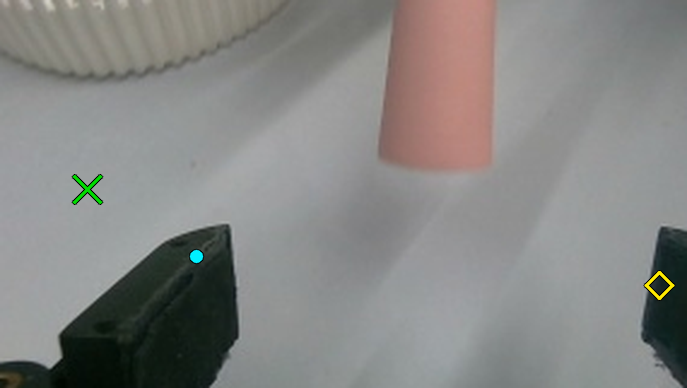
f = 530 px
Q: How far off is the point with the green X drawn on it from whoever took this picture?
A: About 18.6 centimetres
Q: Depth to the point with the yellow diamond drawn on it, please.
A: About 8.5 centimetres
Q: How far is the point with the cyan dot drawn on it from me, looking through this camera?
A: About 8.5 centimetres
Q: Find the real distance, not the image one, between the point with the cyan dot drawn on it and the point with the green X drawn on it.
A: About 12.0 centimetres
